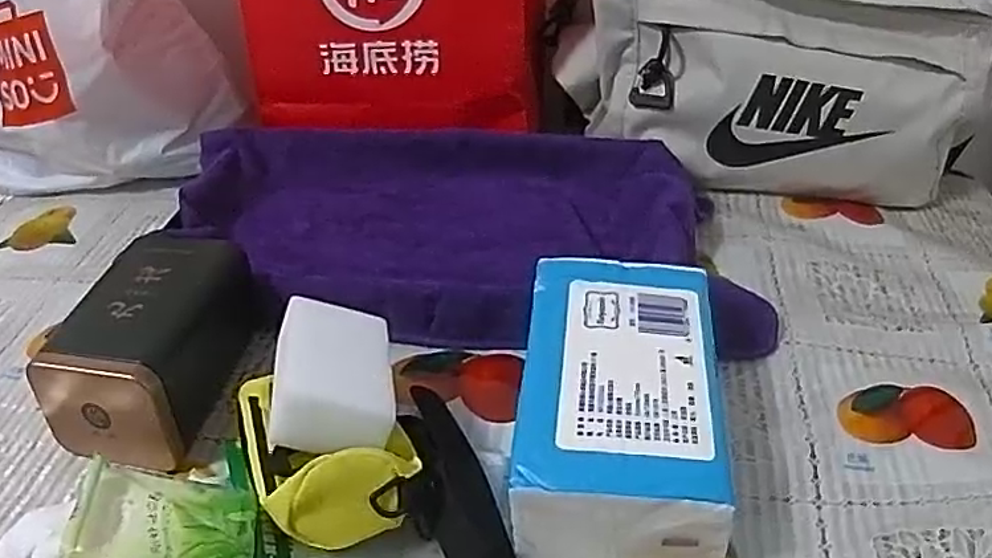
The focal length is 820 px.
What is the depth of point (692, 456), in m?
0.316
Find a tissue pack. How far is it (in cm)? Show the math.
Pixel: (619, 411)
Opposite edges: (517, 412), (726, 427)
Size in pixels = sqrt((726 - 517)^2 + (427 - 412)^2) = 210 px
Actual size: about 8.7 cm
Distance from the camera = focal length * actual size / size in pixels = 820 * 8.7 / 210 = 34.0 cm
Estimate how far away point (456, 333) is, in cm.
45.4
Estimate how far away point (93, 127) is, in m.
0.568
